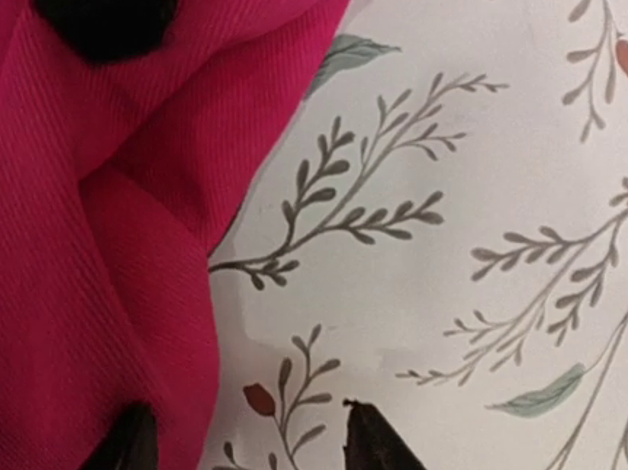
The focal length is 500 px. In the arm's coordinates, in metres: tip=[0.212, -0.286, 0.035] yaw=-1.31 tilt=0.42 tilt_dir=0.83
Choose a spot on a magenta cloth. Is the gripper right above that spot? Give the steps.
Magenta cloth: at (9, 210)
Going straight down, the gripper lands at: (280, 357)
Gap right in the picture ≈ -0.043 m
Gap up in the picture ≈ 0.046 m
Picture right, in the arm's axes = (cos(yaw), sin(yaw)) = (cos(-1.31), sin(-1.31)) = (0.258, -0.966)
Picture up, in the arm's axes = (-sin(yaw), cos(yaw)) = (0.966, 0.258)
Move = gap right × picture right + gap up × picture up = -0.043 × (0.258, -0.966) + 0.046 × (0.966, 0.258) = (0.033, 0.053) m
New position = tip + move = (0.212, -0.286) + (0.033, 0.053) = (0.245, -0.233) m
Length of the move = √(0.033² + 0.053²) = 0.062 m
Lined up (within 0.02 m)? 0.062 ≥ 0.02, so no
